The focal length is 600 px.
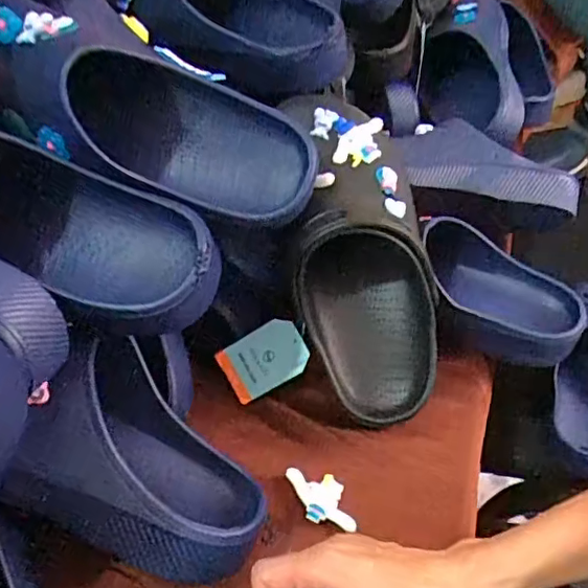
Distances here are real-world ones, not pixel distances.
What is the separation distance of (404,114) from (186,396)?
1.529ft

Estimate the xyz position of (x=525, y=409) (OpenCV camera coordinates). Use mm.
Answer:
(254, 127, 656)

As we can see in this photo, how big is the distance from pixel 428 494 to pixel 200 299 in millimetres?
227

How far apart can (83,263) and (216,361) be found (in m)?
0.157

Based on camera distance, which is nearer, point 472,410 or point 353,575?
point 353,575

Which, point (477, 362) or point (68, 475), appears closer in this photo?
point (68, 475)

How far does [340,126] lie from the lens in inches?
18.98

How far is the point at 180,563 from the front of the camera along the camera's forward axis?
0.375m

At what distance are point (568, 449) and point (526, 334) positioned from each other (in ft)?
0.671

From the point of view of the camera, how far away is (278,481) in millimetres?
463

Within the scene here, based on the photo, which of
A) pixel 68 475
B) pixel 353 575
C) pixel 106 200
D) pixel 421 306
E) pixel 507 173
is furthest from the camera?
pixel 507 173

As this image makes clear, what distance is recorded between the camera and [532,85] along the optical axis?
3.365 ft

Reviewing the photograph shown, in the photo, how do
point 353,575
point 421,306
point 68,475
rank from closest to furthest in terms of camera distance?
point 353,575
point 68,475
point 421,306

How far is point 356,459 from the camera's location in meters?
0.476

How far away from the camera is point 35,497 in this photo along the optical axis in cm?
36.4

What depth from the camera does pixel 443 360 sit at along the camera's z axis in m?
0.531

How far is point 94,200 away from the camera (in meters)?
0.397

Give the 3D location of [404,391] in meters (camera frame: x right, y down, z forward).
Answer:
(0.089, 0.079, 0.482)

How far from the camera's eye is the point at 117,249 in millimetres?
407

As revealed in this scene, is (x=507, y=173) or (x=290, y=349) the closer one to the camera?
(x=290, y=349)

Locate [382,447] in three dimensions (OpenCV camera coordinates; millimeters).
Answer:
(71, 123, 480)

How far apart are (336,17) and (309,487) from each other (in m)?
0.394

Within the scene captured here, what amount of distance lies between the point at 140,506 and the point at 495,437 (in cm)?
43.6
